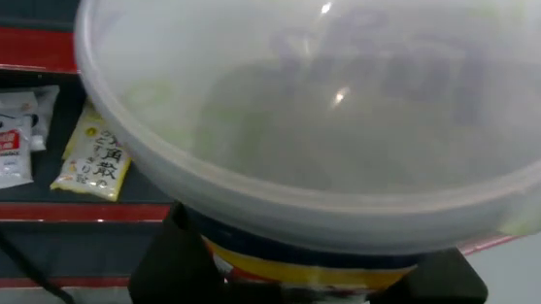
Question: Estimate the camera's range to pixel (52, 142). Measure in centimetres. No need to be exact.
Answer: About 69 cm from the camera.

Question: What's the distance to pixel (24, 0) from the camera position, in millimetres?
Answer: Maybe 316 mm.

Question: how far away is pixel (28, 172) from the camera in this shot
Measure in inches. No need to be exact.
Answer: Approximately 25 in.

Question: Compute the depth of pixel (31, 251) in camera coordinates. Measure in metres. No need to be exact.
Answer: 0.93 m from the camera.

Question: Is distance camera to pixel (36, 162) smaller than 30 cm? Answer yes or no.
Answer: no

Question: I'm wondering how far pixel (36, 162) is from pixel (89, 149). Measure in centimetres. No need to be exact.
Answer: 12 cm or so.

